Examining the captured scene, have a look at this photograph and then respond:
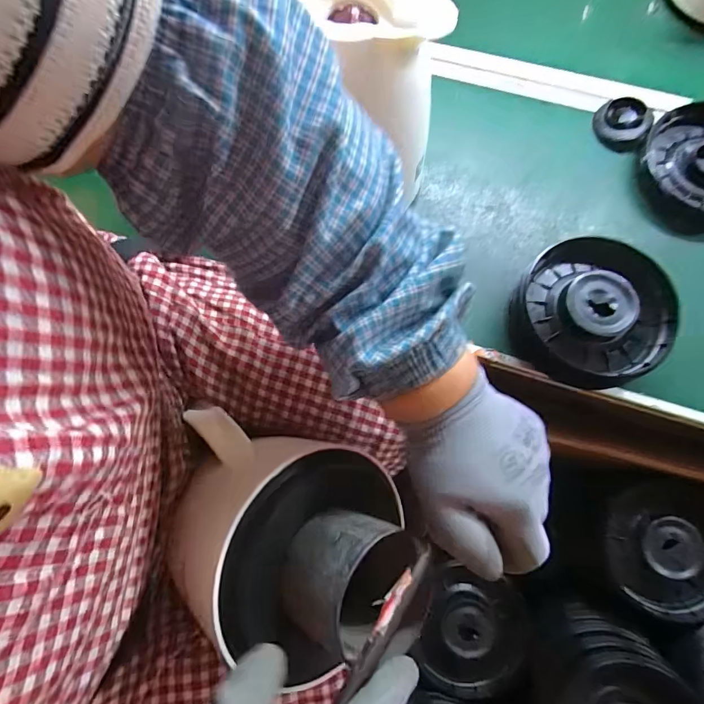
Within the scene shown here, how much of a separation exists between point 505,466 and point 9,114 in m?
0.270

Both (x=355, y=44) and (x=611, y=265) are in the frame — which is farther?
(x=611, y=265)

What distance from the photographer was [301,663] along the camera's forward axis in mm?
276

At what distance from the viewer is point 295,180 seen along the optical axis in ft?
0.591

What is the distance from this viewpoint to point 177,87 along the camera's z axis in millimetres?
156

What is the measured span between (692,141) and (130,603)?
0.667m

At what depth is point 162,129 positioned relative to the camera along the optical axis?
0.529 ft

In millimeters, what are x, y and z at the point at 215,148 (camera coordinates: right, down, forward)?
(-53, -79, 167)

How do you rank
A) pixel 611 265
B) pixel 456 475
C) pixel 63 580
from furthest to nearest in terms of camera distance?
pixel 611 265
pixel 456 475
pixel 63 580

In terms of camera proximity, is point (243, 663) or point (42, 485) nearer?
point (42, 485)

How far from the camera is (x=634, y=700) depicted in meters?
0.411

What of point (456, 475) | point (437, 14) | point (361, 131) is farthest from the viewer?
point (437, 14)

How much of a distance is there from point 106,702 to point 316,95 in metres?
0.372

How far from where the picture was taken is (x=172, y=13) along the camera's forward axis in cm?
15.1

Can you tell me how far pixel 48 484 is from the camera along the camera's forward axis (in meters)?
0.147

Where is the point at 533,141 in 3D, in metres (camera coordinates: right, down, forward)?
(0.209, -0.242, 0.499)

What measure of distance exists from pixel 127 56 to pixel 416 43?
22.6cm

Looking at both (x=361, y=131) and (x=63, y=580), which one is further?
(x=361, y=131)

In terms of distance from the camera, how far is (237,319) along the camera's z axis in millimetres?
350

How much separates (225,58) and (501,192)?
1.325 ft

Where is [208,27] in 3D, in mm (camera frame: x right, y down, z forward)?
(-51, -115, 154)

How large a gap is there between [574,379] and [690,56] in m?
0.499

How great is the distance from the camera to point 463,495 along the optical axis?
0.788 ft
